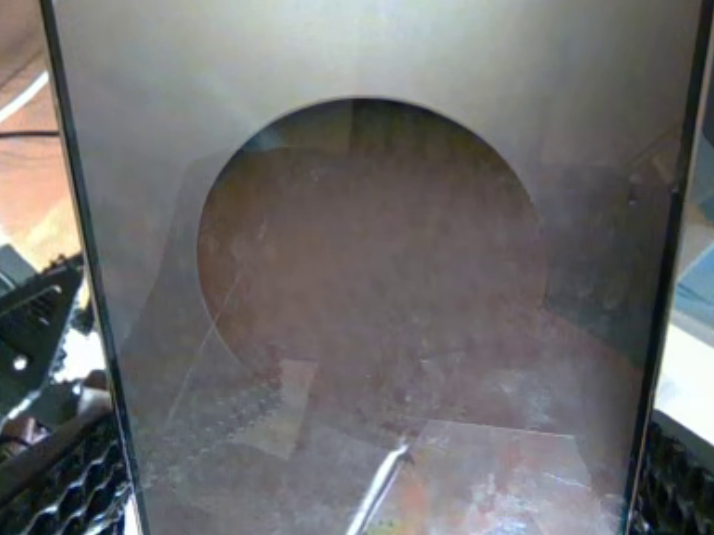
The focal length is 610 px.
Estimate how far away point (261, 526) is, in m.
0.095
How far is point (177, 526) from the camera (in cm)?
9.5
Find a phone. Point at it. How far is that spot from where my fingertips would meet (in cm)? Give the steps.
Where the fingertips would meet: at (376, 441), depth ≈ 9.5 cm
Phone: at (380, 75), depth ≈ 7.4 cm
Forward = object depth − fingertip depth = 7.4 − 9.5 = -2.1 cm
Right of the fingertips ≈ 0.1 cm
Down from the fingertips ≈ -5.2 cm
Total distance = √(forward² + right² + down²) = √((-2.1)² + 0.1² + (-5.2)²) = 5.6 cm
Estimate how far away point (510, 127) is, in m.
0.075
